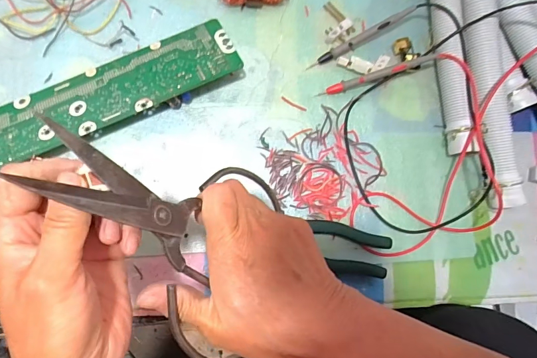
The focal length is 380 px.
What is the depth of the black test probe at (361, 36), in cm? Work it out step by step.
Edges: (306, 69), (423, 4)
Actual size ≈ 16.1 cm
Size in the image = sqrt((423 - 306)^2 + (69 - 4)^2) = 134 px
Depth = focal length * actual size / size in the image = 380 * 16.1 / 134 = 45.7 cm
